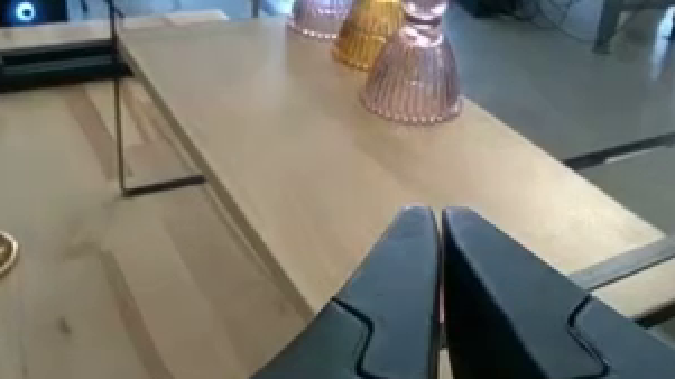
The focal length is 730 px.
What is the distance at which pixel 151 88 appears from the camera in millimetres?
485

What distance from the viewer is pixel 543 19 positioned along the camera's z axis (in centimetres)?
358.5

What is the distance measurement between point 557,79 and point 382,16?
106.17 inches

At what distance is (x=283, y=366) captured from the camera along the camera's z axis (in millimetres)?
64

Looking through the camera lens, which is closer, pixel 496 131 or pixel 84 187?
pixel 496 131

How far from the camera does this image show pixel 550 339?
0.220ft

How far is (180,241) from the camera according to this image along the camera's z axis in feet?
1.91

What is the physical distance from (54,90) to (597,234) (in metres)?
0.61

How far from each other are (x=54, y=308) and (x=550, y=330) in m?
0.49

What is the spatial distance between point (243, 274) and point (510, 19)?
3397 millimetres

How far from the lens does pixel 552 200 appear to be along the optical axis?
0.40m

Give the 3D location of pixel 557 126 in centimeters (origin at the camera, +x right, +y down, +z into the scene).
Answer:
(82.2, -23.5, 266.8)

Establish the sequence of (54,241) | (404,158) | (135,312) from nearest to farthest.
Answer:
(404,158) < (135,312) < (54,241)

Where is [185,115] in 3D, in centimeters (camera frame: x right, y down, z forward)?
(-9.3, -4.6, 45.2)

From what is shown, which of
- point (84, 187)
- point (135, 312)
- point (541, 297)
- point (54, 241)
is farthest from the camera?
point (84, 187)

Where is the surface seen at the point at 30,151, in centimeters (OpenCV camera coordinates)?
(-27.8, -3.6, 68.0)

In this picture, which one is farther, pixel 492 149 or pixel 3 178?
pixel 3 178

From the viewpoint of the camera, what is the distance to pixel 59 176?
648 mm

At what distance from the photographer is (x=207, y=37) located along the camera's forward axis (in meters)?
0.56

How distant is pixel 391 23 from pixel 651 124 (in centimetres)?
251.6

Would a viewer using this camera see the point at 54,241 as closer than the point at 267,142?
No

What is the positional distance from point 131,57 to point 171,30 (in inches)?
2.23

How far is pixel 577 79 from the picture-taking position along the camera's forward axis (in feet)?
10.01
